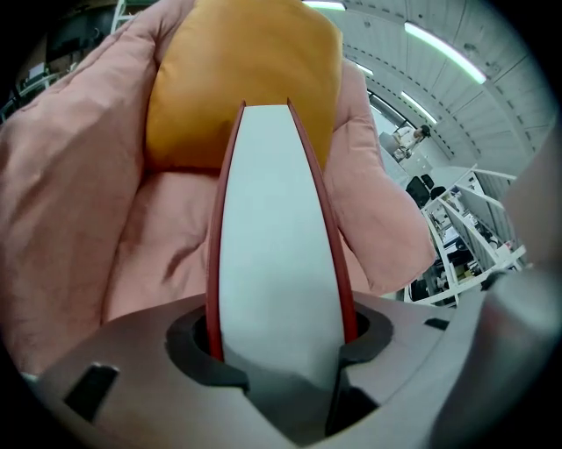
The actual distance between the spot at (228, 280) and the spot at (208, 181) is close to 8.4in.
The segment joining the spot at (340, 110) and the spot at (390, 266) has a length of 15.9in.
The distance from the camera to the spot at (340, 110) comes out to 11.0in.
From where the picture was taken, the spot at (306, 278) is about 2.5in away.
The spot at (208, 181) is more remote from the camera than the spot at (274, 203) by 5.3in.
